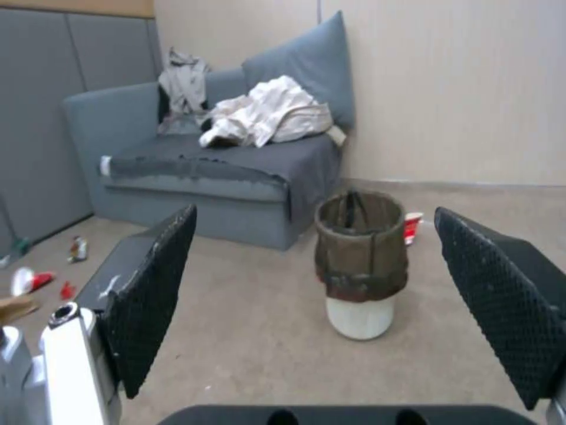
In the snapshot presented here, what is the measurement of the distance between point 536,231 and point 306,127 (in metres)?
0.96

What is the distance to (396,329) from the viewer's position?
0.80 m

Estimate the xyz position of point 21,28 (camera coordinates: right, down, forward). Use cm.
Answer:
(-135.1, -73.3, 148.1)

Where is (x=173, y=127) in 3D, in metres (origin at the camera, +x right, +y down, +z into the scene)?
(-0.734, -0.448, 1.927)

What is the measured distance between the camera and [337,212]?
882 mm

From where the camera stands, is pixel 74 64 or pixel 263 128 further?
pixel 74 64

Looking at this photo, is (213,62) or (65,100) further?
(213,62)

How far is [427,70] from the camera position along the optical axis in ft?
4.78

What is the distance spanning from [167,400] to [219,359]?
0.14 metres

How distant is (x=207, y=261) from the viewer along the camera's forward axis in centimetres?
121.1

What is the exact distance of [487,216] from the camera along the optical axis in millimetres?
1237

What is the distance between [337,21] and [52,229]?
1799 millimetres

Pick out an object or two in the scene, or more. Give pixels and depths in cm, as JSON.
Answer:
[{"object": "trash can", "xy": [359, 262], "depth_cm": 69.4}]

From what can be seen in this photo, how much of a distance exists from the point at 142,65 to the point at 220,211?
1.33m

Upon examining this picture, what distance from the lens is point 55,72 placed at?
1.61 metres

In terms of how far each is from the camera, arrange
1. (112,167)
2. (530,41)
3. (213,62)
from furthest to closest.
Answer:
(213,62) > (112,167) > (530,41)

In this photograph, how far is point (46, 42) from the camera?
157.3 centimetres

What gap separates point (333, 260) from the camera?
73.0 centimetres
